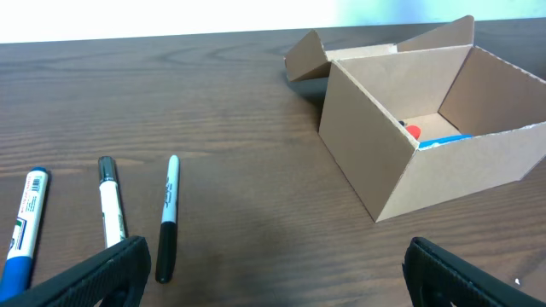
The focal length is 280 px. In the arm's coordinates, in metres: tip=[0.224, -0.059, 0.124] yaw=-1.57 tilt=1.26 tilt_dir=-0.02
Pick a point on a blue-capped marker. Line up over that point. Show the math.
Blue-capped marker: at (15, 276)
Where the gripper would land: below the image
Error right in the image ≈ -0.183 m
Error up in the image ≈ 0.037 m
Image right, in the arm's axes = (cos(yaw), sin(yaw)) = (cos(-1.57), sin(-1.57)) = (0.001, -1.000)
Image up, in the arm's axes = (-sin(yaw), cos(yaw)) = (1.000, 0.001)
Move = error right × image right + error up × image up = -0.183 × (0.001, -1.000) + 0.037 × (1.000, 0.001) = (0.037, 0.183) m
Goal = tip + move = (0.224, -0.059) + (0.037, 0.183) = (0.261, 0.124) m
Length of the move = √(0.037² + 0.183²) = 0.187 m
Lined up already (within 0.02 m)? 0.187 ≥ 0.02, so no
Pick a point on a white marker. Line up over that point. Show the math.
White marker: at (113, 216)
Where the gripper would land: below the image
Error right in the image ≈ -0.134 m
Error up in the image ≈ 0.089 m
Image right, in the arm's axes = (cos(yaw), sin(yaw)) = (cos(-1.57), sin(-1.57)) = (0.001, -1.000)
Image up, in the arm's axes = (-sin(yaw), cos(yaw)) = (1.000, 0.001)
Move = error right × image right + error up × image up = -0.134 × (0.001, -1.000) + 0.089 × (1.000, 0.001) = (0.089, 0.134) m
Goal = tip + move = (0.224, -0.059) + (0.089, 0.134) = (0.313, 0.075) m
Length of the move = √(0.089² + 0.134²) = 0.161 m
Lined up already (within 0.02 m)? 0.161 ≥ 0.02, so no
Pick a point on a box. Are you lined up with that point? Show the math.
Box: at (308, 60)
Where the gripper would land: below the image
Error right in the image ≈ 0.042 m
Error up in the image ≈ 0.266 m
Image right, in the arm's axes = (cos(yaw), sin(yaw)) = (cos(-1.57), sin(-1.57)) = (0.001, -1.000)
Image up, in the arm's axes = (-sin(yaw), cos(yaw)) = (1.000, 0.001)
Move = error right × image right + error up × image up = 0.042 × (0.001, -1.000) + 0.266 × (1.000, 0.001) = (0.266, -0.042) m
Goal = tip + move = (0.224, -0.059) + (0.266, -0.042) = (0.490, -0.101) m
Length of the move = √(0.266² + (-0.042)²) = 0.269 m
Lined up (within 0.02 m)? 0.269 ≥ 0.02, so no
